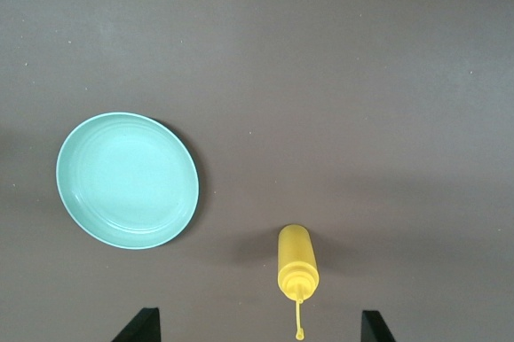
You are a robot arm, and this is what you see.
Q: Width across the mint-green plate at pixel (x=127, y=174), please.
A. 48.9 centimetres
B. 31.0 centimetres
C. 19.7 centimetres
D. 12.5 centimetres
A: C. 19.7 centimetres
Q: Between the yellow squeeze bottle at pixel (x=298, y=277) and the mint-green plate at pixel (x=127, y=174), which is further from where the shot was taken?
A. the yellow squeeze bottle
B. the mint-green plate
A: B. the mint-green plate
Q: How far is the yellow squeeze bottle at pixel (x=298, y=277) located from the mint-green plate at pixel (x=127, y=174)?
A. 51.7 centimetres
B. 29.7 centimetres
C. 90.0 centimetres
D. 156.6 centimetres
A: B. 29.7 centimetres
